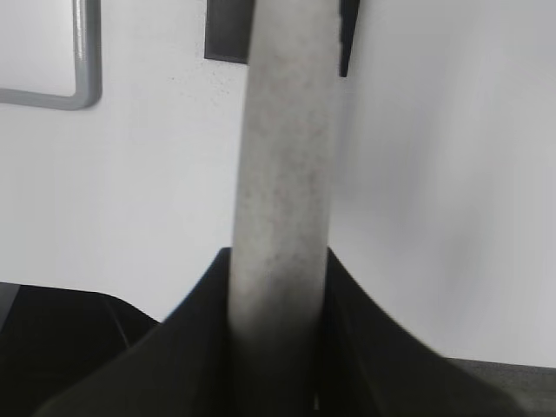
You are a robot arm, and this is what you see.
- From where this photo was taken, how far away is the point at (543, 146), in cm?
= 24.8
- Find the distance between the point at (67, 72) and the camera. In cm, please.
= 22.1
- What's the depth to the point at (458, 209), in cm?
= 26.2
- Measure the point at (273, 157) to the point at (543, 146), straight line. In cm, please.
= 22.1
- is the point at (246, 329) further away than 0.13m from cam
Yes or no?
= no
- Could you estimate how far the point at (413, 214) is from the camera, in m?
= 0.263
